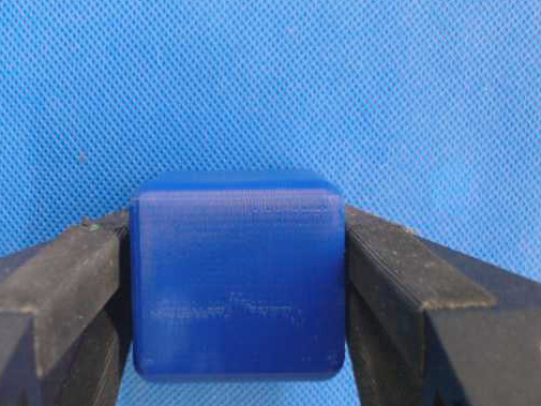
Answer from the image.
The camera is separated from the blue block near [237, 273] by 131 mm.
The difference in camera distance, point [64, 129] minus point [452, 356], is 79 mm.
From point [475, 310] to the blue block near [237, 273] it is 50 mm.
Between point [452, 356] and point [273, 13], the distance is 106 mm.
The range from the camera to point [143, 269] is 130 mm.
